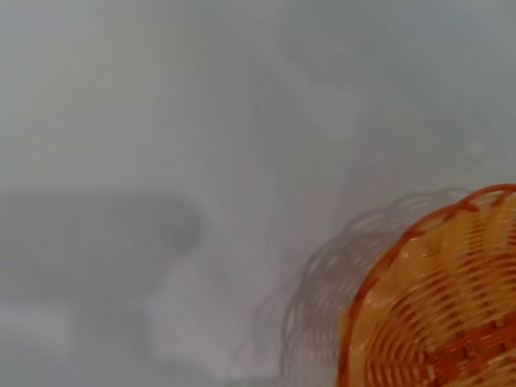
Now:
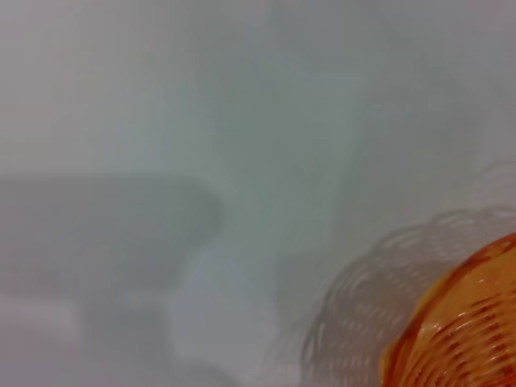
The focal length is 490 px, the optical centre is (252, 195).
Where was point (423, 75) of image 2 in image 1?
[398, 87]
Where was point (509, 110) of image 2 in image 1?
[473, 121]
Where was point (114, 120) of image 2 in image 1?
[125, 115]
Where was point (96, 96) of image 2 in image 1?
[111, 93]
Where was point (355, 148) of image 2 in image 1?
[335, 148]
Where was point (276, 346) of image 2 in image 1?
[260, 315]
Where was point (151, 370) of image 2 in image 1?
[150, 330]
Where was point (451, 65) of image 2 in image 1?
[424, 80]
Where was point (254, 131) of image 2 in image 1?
[247, 130]
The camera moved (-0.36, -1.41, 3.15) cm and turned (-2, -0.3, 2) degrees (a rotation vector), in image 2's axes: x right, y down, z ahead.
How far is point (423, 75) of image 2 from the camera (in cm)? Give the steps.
In image 1: (398, 87)
Lens distortion: small
With the camera's turn undone = (398, 87) rotated by (2, 0.3, -2) degrees = (398, 64)
Parallax in x = 398 - 423 = -25 px
Pixels from centre = 398 - 252 = 146 px
Depth = (focal length * move right - pixels from centre * move ahead) / parallax = (490 * (-0.36) - 146 * 3.15) / (-25) = (-176.4 - 459.9) / (-25) = -636.3 / (-25) = 25.5 cm
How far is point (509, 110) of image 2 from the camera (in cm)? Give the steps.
In image 1: (473, 121)
Lens distortion: small
With the camera's turn undone = (473, 121) rotated by (2, 0.3, -2) degrees = (474, 95)
Parallax in x = 474 - 509 = -35 px
Pixels from centre = 474 - 252 = 222 px
Depth = (focal length * move right - pixels from centre * move ahead) / parallax = (490 * (-0.36) - 222 * 3.15) / (-35) = (-176.4 - 699.3) / (-35) = -875.7 / (-35) = 25.0 cm
